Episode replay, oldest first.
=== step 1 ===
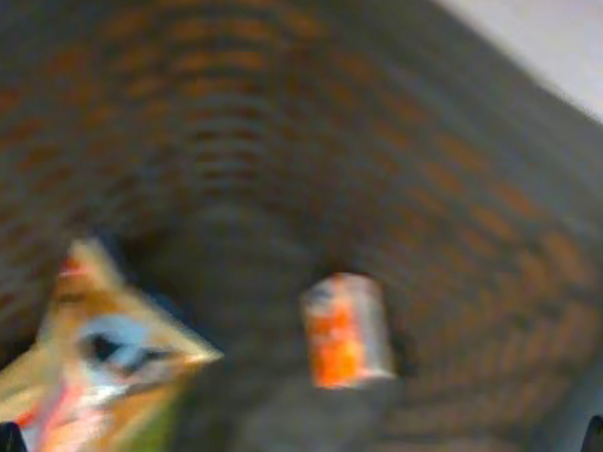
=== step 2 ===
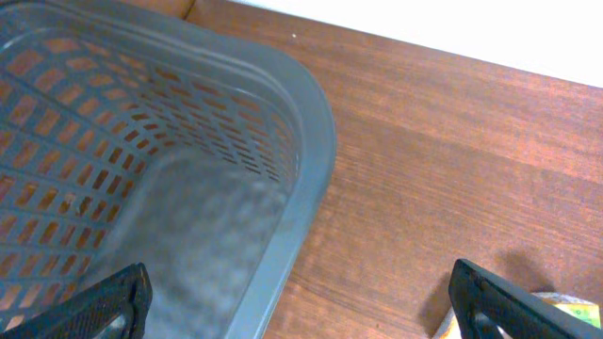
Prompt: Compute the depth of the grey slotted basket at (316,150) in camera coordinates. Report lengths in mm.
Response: 157 millimeters

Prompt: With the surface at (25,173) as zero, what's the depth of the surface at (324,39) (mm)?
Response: 236 millimeters

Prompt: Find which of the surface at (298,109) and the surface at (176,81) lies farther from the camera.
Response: the surface at (176,81)

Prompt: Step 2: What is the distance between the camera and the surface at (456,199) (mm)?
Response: 427 millimeters

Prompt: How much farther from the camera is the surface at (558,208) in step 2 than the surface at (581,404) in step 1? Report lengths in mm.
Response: 197 millimeters

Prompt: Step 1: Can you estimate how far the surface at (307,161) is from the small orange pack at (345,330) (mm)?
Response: 129 millimeters

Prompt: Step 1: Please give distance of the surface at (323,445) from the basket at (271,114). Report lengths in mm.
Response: 245 millimeters

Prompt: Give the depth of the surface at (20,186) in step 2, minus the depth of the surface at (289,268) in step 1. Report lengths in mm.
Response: -185 millimeters

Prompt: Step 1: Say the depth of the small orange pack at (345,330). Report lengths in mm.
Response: 418 millimeters

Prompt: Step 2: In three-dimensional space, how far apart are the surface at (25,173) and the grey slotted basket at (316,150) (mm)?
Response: 301 millimeters

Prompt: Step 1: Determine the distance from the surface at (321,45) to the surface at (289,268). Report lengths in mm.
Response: 217 millimeters

